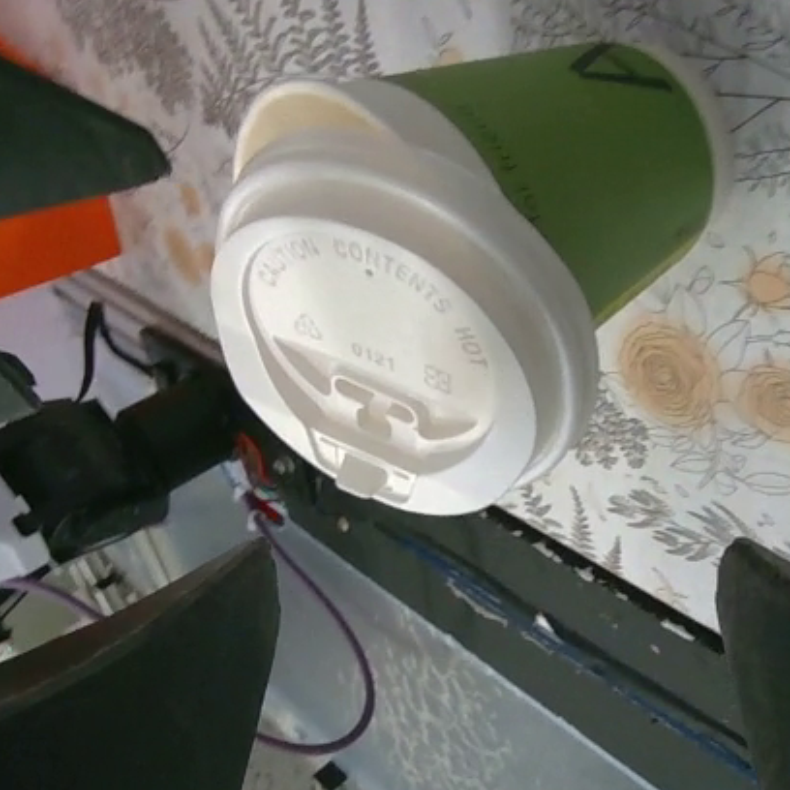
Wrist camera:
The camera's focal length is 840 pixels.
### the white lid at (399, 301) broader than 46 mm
yes

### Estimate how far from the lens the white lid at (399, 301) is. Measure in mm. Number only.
157

